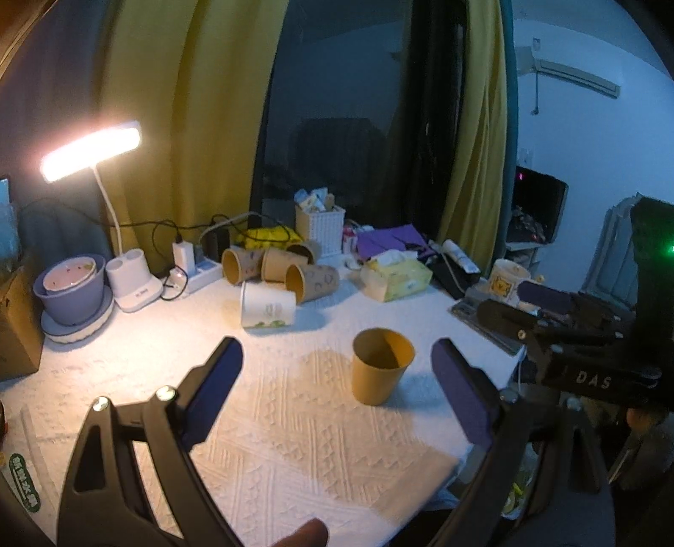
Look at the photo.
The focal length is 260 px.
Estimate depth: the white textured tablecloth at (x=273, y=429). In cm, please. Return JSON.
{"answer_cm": 24.0}

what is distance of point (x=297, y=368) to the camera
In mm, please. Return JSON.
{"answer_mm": 328}

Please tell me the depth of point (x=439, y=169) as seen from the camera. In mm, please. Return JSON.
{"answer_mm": 1047}

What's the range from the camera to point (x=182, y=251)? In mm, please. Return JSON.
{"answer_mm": 429}

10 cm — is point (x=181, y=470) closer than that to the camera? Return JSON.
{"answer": true}

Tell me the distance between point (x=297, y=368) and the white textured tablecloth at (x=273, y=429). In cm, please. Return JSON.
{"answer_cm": 10.0}

